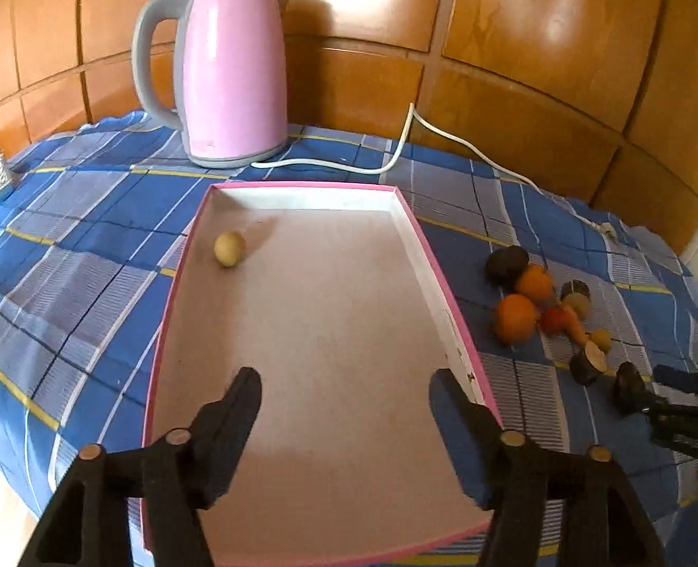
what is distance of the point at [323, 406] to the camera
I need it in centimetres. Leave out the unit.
17.8
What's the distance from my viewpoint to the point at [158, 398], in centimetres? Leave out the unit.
14.3
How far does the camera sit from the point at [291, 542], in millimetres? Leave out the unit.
120
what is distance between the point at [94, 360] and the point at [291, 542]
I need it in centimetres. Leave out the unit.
17.5
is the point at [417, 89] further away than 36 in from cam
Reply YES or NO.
NO
